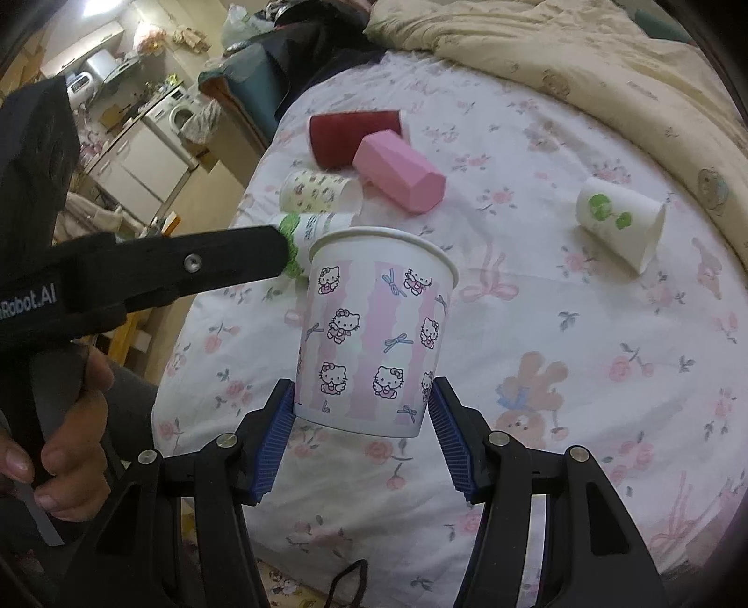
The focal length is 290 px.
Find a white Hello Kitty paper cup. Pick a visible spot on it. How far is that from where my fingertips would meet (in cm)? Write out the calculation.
Where the fingertips would meet: pixel (364, 390), depth ~ 12.9 cm
White Hello Kitty paper cup: pixel (380, 285), depth ~ 9.6 cm
Forward = object depth - fingertip depth = 9.6 - 12.9 = -3.3 cm
Right of the fingertips ~ 0.5 cm
Down from the fingertips ~ -4.5 cm
Distance = sqrt(forward**2 + right**2 + down**2) = sqrt((-3.3)**2 + 0.5**2 + (-4.5)**2) = 5.6 cm
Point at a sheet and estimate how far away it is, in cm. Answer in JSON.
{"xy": [567, 349], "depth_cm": 17.6}
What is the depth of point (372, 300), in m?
0.095
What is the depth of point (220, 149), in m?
0.765
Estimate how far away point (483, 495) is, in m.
0.060
